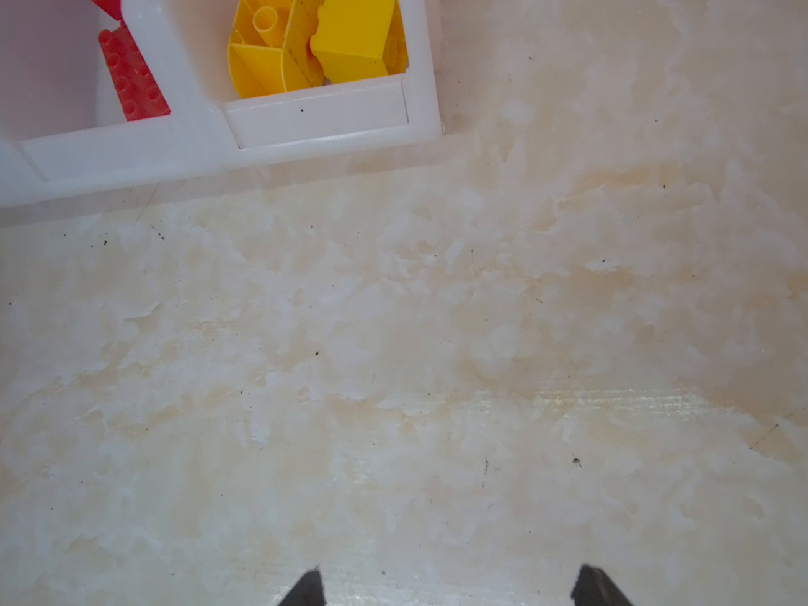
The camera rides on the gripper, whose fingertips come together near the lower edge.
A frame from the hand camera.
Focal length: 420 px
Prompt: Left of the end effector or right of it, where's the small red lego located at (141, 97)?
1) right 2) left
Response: 2

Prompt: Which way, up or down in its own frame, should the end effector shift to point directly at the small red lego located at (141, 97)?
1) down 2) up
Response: 2

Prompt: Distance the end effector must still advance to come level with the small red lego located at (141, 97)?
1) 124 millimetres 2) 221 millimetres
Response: 2

